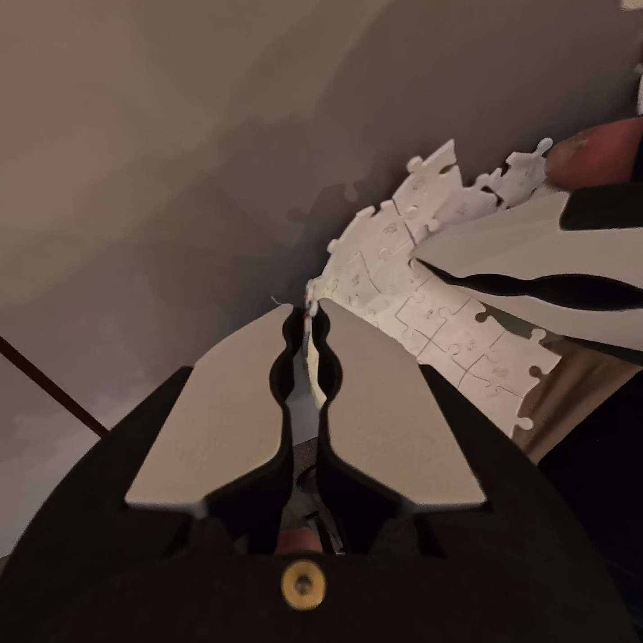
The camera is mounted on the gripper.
Estimate depth: the wall at 108,89.
Answer: 4.1 in.
Need the farther of the spot at pixel 202,28 and the spot at pixel 578,510 from the camera.
Answer: The spot at pixel 578,510.
Checking: how far is the spot at pixel 202,28 from the wall at 108,89?
Answer: 1.3 in.
Compare the spot at pixel 589,171 with the spot at pixel 476,495: which one is closer to the camera?
Answer: The spot at pixel 476,495.
The spot at pixel 580,0 or the spot at pixel 528,509: which one is farther away from the camera?
Answer: The spot at pixel 580,0.
Looking at this photo, what's the depth of the spot at pixel 201,383?
Answer: 3.4 in.
